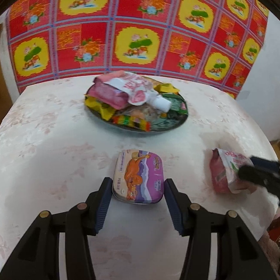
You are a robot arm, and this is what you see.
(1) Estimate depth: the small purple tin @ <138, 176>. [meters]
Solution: 0.118
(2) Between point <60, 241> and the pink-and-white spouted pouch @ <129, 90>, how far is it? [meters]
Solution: 0.171
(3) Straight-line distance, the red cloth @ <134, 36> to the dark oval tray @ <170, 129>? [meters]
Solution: 0.272
